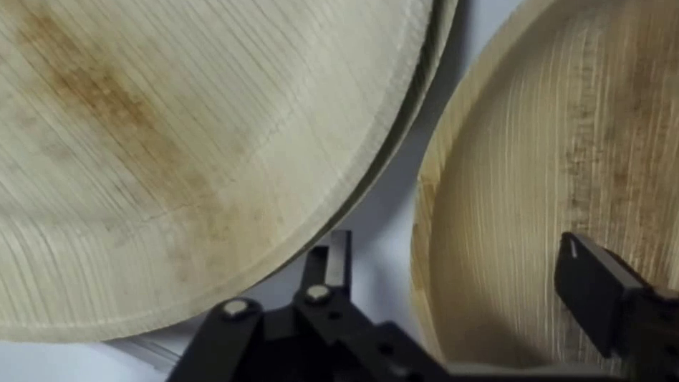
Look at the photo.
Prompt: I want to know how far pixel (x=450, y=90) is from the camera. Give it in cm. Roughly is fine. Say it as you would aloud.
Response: eighteen centimetres

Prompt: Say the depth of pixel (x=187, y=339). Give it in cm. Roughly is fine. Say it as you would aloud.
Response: twenty-two centimetres

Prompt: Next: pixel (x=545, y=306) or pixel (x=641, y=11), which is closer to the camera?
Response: pixel (x=641, y=11)

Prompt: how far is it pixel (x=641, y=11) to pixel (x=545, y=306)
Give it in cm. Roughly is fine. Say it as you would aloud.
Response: eleven centimetres

